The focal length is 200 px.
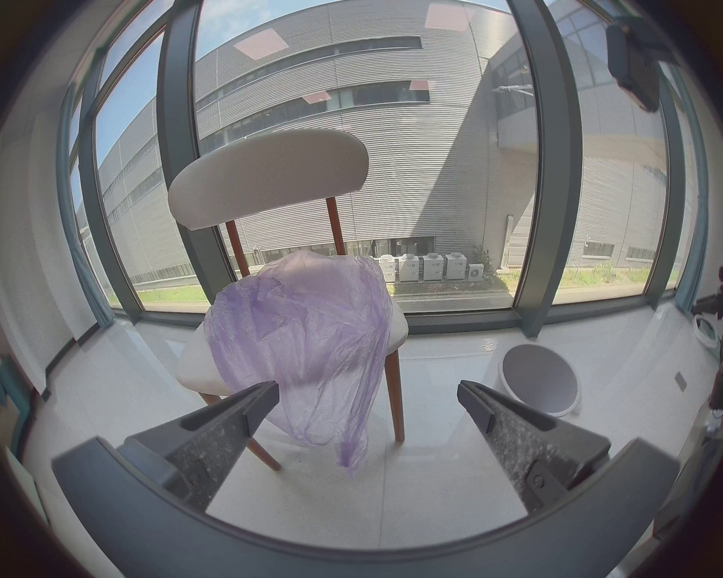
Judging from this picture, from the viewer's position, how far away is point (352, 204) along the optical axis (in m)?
0.70

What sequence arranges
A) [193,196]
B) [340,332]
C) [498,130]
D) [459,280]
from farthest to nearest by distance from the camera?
[459,280]
[498,130]
[193,196]
[340,332]

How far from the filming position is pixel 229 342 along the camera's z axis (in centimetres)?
23.1

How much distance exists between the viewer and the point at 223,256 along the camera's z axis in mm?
806

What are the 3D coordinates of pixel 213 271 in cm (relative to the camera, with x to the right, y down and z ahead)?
(-69.1, -8.0, 77.1)

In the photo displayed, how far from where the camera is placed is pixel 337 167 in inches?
15.82

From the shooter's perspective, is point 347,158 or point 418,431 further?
point 418,431

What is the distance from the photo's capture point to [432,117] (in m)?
0.50

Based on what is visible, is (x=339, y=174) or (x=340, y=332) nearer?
(x=340, y=332)

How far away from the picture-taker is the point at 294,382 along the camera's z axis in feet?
0.65

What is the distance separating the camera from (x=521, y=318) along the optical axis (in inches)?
29.72

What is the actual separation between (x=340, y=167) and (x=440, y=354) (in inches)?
28.71

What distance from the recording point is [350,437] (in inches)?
5.86

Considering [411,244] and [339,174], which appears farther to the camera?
[411,244]

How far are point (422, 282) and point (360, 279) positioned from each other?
21.87 inches

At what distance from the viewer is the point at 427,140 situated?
0.55m

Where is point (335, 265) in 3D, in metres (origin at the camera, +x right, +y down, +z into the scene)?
(-0.053, -0.045, 0.378)

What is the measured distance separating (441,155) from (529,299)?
2.268ft

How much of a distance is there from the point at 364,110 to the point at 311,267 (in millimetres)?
579

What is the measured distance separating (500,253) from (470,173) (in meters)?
0.35

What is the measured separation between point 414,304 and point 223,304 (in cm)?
76.8

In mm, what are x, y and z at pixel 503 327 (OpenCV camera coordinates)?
(656, 181, 787)

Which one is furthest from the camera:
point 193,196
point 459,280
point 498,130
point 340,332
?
point 459,280
